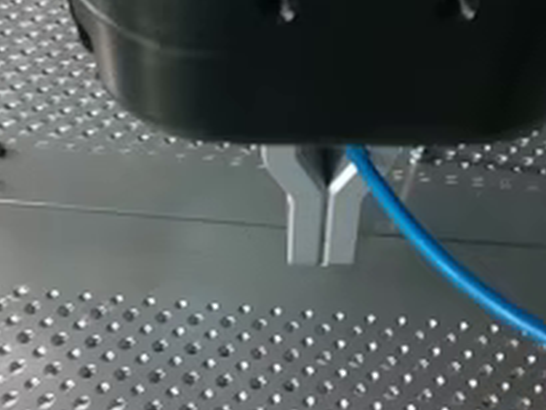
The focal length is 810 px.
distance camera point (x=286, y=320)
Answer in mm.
508 mm
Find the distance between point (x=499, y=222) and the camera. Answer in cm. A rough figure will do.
58 cm
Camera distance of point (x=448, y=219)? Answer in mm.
573 mm
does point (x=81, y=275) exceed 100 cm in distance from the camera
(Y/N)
N
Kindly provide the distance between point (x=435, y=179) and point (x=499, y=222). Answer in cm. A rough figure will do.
5 cm
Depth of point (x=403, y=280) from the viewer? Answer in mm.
536 mm
